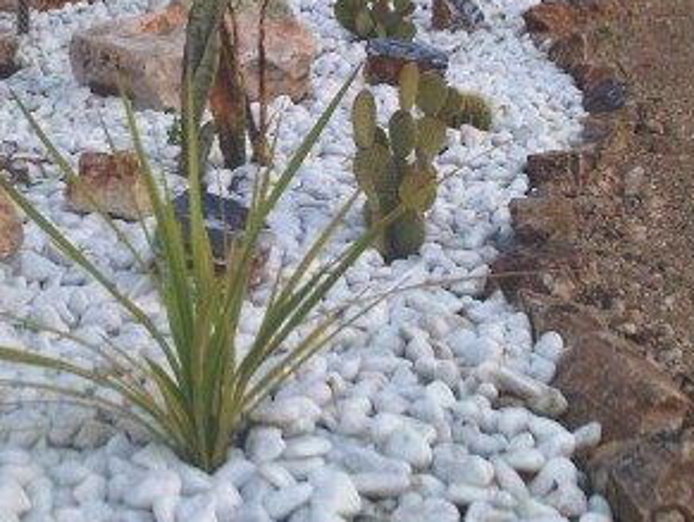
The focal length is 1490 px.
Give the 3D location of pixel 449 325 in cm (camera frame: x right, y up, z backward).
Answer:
(19, -12, -281)

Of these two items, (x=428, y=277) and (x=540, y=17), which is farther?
(x=540, y=17)

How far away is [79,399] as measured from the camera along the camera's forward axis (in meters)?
2.38

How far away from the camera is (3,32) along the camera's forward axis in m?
5.07

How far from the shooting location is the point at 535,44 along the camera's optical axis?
5.53m

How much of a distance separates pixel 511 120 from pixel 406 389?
6.17 ft

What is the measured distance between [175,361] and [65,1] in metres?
4.01

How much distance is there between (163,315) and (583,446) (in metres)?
0.83

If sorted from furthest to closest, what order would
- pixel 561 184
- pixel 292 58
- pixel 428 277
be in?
1. pixel 292 58
2. pixel 561 184
3. pixel 428 277

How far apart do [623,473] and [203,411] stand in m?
0.63

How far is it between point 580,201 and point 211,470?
1.68m

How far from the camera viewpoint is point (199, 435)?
2.23 metres

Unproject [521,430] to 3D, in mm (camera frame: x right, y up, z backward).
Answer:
(282, -273, -2443)

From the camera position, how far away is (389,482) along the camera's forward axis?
2.22 metres

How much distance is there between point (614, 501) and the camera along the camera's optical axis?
87.6 inches

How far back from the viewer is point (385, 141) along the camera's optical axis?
10.5 ft

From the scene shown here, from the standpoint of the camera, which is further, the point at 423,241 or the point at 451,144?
the point at 451,144

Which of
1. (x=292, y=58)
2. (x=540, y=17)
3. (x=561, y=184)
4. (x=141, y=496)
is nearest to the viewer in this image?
(x=141, y=496)

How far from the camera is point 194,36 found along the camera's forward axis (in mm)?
3316

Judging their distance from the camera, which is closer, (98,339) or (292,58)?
(98,339)

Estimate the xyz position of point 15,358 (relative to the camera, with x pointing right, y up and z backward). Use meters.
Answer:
(-0.47, -0.14, -2.13)

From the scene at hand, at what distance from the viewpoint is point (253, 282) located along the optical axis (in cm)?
290

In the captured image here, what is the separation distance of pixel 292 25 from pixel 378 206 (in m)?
1.48
